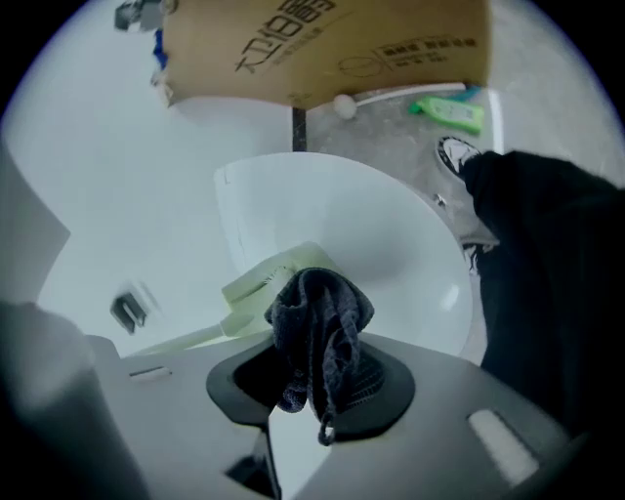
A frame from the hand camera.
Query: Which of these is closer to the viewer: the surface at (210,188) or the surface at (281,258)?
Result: The surface at (281,258)
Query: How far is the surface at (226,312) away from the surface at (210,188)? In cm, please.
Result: About 70 cm
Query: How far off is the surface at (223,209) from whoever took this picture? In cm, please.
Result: About 45 cm
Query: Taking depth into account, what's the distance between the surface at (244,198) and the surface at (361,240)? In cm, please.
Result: About 27 cm
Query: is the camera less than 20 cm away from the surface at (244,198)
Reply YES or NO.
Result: NO
